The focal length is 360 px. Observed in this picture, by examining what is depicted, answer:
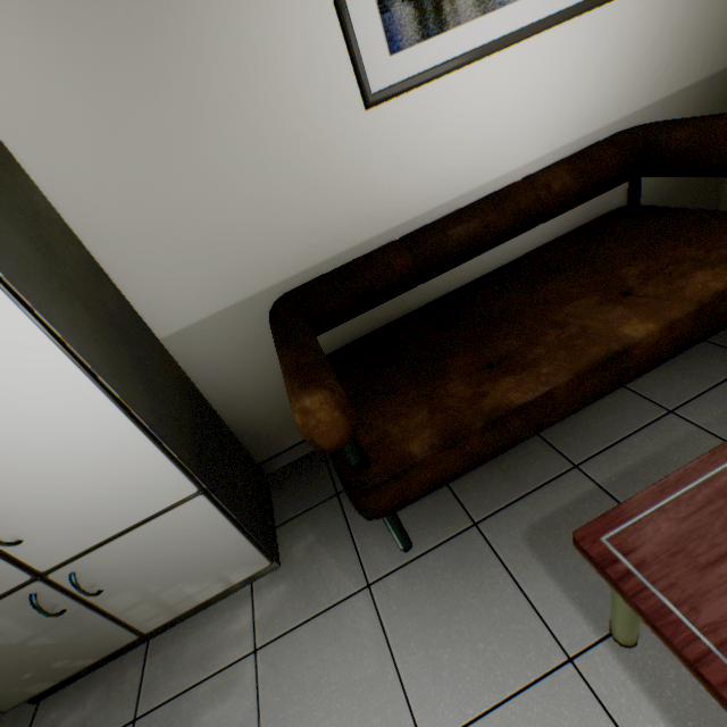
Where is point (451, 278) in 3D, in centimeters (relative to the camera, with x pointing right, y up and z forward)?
(48, 47, 200)

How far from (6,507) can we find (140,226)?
3.48 ft

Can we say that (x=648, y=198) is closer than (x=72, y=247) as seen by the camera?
No

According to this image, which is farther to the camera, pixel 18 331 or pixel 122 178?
pixel 122 178

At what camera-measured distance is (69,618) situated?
1360 millimetres

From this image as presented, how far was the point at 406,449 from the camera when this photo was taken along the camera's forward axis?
123cm

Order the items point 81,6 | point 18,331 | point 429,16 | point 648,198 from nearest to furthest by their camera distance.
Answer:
1. point 18,331
2. point 81,6
3. point 429,16
4. point 648,198

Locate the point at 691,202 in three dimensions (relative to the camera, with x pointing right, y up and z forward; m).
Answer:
(2.07, 1.01, 2.29)

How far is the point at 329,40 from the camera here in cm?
138

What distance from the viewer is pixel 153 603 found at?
146cm

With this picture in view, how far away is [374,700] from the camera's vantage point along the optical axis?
46.3 inches

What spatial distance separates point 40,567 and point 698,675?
5.85 ft

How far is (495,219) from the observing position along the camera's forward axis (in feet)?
5.66

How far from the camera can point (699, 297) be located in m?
1.31

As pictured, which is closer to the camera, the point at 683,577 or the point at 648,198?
the point at 683,577

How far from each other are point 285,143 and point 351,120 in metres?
0.29

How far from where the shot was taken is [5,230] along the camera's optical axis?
0.96 m

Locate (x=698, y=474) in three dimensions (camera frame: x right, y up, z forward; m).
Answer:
(0.81, -0.27, 0.88)

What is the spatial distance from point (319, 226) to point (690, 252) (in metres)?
1.59

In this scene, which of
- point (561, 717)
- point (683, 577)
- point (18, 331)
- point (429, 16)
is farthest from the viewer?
point (429, 16)

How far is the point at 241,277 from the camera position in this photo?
166 centimetres

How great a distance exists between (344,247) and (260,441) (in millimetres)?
1168

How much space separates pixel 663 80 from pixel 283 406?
2621 millimetres
